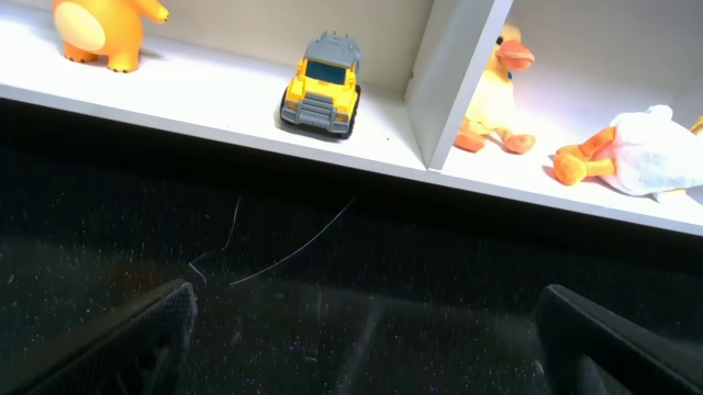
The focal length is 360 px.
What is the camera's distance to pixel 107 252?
27.3 cm

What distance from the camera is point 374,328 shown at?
0.893 ft

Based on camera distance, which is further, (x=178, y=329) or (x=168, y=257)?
(x=168, y=257)

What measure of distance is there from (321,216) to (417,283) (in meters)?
0.116

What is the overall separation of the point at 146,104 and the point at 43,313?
0.164 m

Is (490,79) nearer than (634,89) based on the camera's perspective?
Yes

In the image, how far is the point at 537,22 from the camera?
36.5cm

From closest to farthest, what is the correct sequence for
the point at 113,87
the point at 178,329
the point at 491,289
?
the point at 178,329, the point at 113,87, the point at 491,289

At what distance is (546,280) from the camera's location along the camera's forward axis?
1.200 ft

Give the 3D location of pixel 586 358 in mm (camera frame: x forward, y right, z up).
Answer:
(70, 48, -32)

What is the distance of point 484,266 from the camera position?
1.189 feet

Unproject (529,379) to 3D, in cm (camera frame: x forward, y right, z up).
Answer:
(26.7, 14.1, -13.7)

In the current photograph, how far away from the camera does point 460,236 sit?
0.393 metres

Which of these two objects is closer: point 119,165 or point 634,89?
point 119,165

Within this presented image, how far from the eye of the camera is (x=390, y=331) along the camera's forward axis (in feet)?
0.899

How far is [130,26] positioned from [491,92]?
0.338 metres

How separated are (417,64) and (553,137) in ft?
0.630

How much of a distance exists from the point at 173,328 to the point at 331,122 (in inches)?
8.60

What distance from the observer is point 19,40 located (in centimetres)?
33.0

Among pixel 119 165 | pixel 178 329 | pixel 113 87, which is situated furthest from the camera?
pixel 119 165

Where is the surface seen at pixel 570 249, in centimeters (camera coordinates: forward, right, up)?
(41.7, 26.8, -6.1)

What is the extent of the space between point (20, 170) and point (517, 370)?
46.2 cm

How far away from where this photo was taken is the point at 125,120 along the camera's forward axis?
0.917ft
